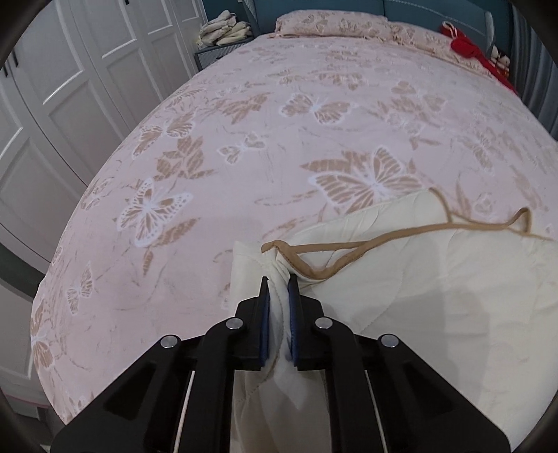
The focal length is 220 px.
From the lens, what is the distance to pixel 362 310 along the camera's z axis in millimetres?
129

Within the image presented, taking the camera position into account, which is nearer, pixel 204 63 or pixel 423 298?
pixel 423 298

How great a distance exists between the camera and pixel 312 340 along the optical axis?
7.0 centimetres

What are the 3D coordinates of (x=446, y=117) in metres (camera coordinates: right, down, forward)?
(0.332, -0.216, 0.287)

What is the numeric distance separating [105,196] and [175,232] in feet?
0.66

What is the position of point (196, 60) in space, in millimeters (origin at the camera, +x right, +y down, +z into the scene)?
(-644, -1300, 1215)

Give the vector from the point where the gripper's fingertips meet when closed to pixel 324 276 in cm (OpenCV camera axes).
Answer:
(3.2, 0.0, 1.4)

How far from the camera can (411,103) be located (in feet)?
1.04

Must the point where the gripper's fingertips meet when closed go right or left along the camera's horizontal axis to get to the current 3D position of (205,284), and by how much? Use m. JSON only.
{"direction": "left", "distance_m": 0.066}

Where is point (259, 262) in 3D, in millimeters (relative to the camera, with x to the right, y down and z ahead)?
(-13, 26, 152)

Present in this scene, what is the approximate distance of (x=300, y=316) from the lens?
8.3 cm

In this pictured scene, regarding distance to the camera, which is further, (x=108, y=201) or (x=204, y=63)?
(x=204, y=63)

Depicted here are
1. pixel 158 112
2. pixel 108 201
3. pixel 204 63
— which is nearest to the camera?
pixel 108 201

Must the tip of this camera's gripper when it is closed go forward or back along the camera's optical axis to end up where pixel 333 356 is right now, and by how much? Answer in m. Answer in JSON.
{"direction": "back", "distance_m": 0.073}

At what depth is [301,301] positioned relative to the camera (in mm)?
96

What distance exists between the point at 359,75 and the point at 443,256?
48.5 centimetres

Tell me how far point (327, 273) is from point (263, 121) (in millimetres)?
267

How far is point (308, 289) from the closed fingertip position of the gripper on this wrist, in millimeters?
25

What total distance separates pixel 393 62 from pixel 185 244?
2.629 feet

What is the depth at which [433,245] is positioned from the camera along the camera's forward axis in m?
0.14

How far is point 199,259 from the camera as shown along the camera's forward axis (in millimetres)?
196

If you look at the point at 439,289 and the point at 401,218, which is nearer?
the point at 439,289

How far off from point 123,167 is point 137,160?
34 mm

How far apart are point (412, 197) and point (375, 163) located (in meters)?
0.08

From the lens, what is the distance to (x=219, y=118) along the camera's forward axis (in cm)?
33.9

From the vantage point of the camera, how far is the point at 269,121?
0.31 meters

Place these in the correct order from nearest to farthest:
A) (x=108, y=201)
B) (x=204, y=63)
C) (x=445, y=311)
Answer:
1. (x=445, y=311)
2. (x=108, y=201)
3. (x=204, y=63)
